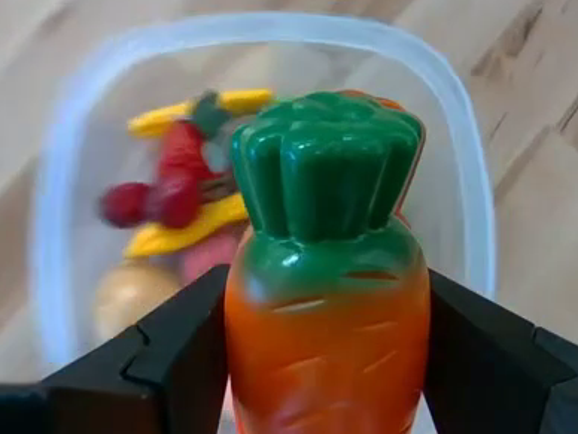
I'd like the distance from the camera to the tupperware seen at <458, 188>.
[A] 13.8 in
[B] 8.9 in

B

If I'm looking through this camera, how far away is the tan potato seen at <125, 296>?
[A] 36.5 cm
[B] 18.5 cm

B

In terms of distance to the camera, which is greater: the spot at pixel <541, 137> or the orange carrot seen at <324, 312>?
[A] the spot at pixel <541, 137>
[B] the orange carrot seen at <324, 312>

A

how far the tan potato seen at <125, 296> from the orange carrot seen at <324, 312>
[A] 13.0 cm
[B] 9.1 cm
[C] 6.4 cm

A

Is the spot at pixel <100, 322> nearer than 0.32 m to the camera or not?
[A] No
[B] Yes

B

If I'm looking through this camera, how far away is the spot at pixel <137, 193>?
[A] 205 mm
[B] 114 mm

A

